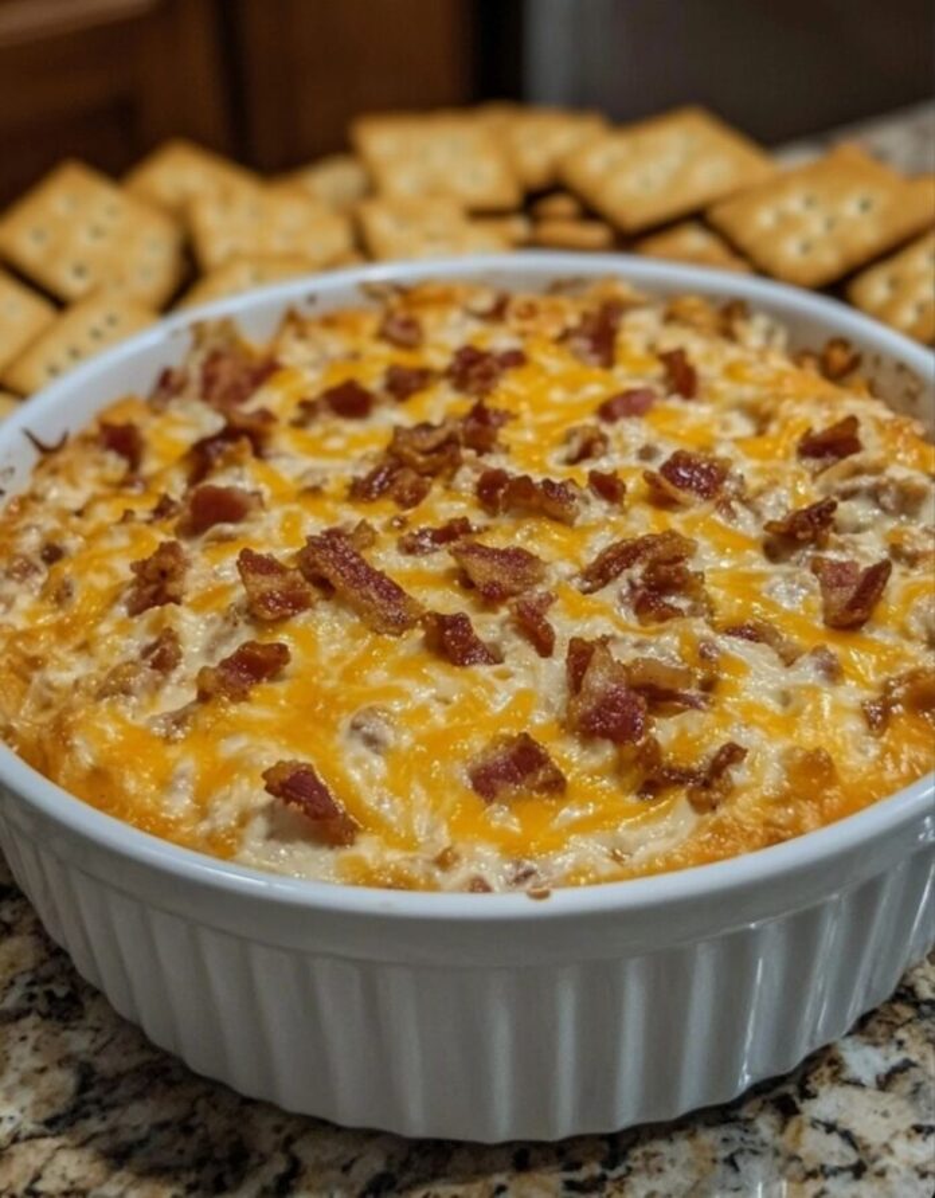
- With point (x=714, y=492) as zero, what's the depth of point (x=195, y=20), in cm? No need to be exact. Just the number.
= 23
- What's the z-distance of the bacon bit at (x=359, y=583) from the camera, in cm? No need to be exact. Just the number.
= 47
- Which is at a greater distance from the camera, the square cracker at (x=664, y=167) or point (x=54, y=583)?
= square cracker at (x=664, y=167)
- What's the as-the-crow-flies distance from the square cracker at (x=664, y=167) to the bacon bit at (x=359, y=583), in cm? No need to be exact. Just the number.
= 24
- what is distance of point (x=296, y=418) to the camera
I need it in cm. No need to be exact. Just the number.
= 54
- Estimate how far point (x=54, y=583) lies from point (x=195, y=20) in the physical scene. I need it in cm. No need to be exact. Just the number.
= 30
